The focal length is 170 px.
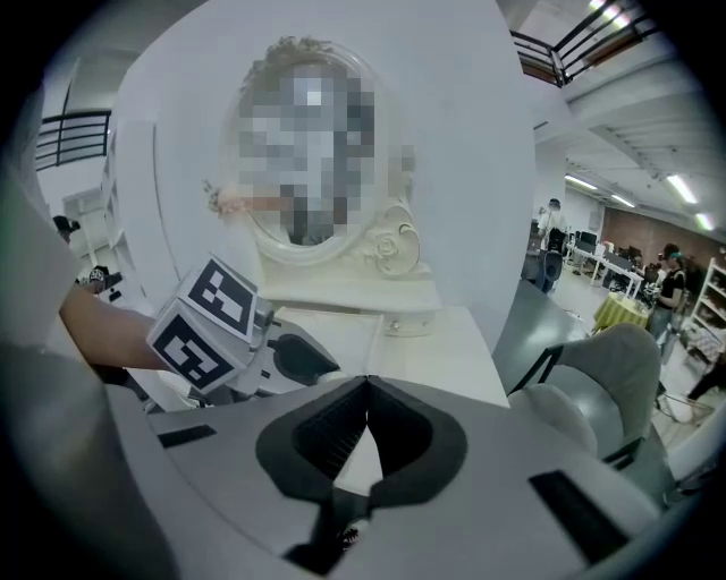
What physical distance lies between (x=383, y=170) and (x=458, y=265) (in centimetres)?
30.5

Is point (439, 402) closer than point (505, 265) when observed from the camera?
Yes

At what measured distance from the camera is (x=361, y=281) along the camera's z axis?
1.527 feet

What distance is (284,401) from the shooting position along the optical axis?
65 millimetres

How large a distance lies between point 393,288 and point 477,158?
15.08 inches

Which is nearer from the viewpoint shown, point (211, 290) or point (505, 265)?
point (211, 290)

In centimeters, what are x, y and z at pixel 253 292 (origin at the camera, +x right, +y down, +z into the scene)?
(-10.5, 0.0, 14.1)

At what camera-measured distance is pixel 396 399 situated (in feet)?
0.230

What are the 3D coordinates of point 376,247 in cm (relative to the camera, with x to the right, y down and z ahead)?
(2.1, -11.2, 41.8)

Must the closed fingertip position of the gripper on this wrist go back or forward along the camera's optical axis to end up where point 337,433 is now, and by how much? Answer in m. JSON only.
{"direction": "back", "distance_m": 0.038}

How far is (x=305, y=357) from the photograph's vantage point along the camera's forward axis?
0.198m

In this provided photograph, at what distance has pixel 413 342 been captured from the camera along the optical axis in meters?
0.363

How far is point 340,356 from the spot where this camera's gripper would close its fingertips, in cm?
15.7

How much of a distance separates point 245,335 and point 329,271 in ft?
1.268

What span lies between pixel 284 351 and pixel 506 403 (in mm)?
339

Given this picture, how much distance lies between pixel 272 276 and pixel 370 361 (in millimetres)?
445

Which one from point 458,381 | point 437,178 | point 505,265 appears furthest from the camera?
point 505,265

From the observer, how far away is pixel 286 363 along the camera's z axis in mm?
192

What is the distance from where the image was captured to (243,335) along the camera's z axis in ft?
0.342

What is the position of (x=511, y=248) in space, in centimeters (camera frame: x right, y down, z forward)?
(38.9, -11.9, 37.9)

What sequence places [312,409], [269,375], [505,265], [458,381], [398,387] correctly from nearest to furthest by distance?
[312,409]
[398,387]
[269,375]
[458,381]
[505,265]

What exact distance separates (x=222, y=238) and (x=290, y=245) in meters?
0.348

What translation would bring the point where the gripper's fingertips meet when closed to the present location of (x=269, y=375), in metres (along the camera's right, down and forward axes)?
(-0.079, 0.020, 0.023)

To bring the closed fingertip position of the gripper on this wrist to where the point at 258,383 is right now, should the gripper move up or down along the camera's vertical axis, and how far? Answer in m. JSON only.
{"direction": "down", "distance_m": 0.021}

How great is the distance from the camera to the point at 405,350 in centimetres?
34.4

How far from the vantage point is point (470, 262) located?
42.0 centimetres

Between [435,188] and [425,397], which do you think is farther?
[435,188]
